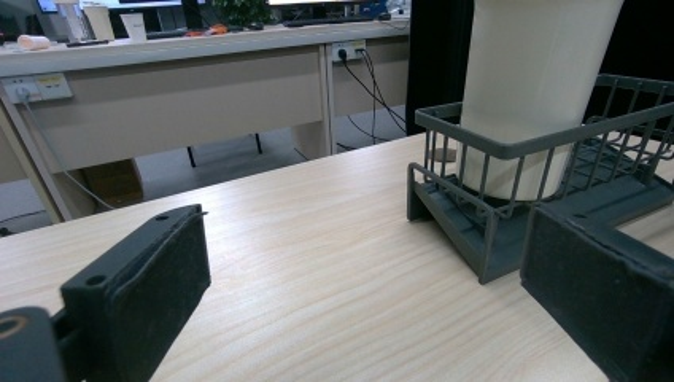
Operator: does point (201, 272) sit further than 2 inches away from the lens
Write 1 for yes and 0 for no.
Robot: 1
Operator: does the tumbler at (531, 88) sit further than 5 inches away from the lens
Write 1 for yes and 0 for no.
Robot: 1
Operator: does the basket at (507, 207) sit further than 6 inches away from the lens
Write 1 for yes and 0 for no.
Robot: 1
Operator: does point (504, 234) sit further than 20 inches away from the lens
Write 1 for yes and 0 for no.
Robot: 0
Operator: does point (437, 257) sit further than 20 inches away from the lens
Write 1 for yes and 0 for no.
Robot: 0
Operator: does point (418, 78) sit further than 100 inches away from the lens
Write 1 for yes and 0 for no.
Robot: 0
